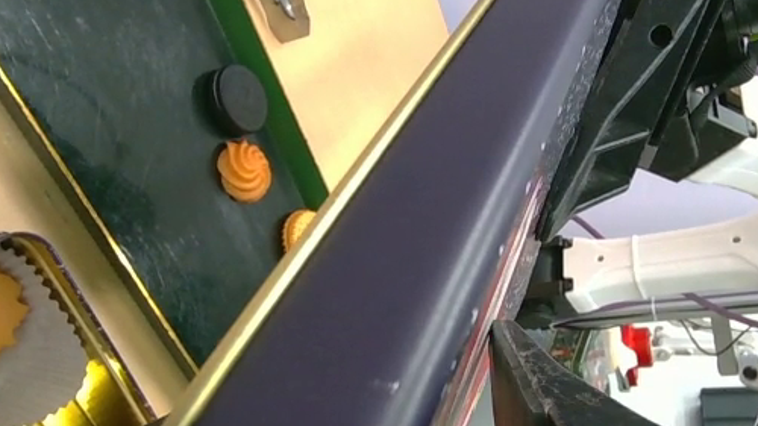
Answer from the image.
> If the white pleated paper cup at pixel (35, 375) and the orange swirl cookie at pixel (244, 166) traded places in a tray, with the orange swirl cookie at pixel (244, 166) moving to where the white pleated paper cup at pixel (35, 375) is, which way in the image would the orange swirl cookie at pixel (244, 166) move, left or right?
left
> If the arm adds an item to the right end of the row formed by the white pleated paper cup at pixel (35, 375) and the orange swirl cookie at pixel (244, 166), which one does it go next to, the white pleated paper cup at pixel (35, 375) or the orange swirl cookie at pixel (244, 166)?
the orange swirl cookie
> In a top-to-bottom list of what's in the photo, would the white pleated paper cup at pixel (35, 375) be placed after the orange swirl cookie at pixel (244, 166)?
yes
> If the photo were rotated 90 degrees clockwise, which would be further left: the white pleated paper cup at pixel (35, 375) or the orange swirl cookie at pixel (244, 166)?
the white pleated paper cup
